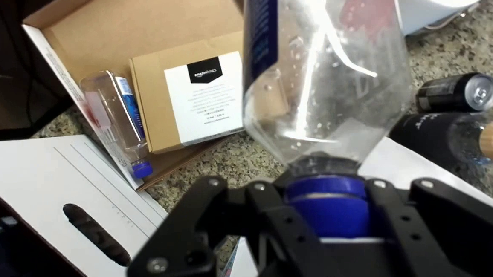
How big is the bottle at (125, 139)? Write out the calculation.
Actual span ≈ 18.1 cm
Opposite edges: (99, 71), (140, 178)
Span in pixels = √((140 − 99)² + (178 − 71)²) = 115 px
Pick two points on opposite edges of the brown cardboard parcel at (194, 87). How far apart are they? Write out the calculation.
Actual span ≈ 16.4 cm
Opposite edges: (184, 44), (207, 140)
Span in pixels = √((207 − 184)² + (140 − 44)²) = 99 px
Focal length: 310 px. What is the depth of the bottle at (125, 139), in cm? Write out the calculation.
Distance from the camera = focal length × actual span / span in pixels = 310 × 18.1 / 115 = 48.8 cm
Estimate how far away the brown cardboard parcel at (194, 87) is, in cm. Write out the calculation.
Distance from the camera = focal length × actual span / span in pixels = 310 × 16.4 / 99 = 51.4 cm
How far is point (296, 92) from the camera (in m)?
0.13
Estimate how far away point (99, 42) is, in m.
0.54
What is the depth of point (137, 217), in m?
0.47
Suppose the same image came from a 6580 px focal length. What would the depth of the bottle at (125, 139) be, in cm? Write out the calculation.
Distance from the camera = focal length × actual span / span in pixels = 6580 × 18.1 / 115 = 1035.6 cm
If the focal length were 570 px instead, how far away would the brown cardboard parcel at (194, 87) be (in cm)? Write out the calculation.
Distance from the camera = focal length × actual span / span in pixels = 570 × 16.4 / 99 = 94.4 cm
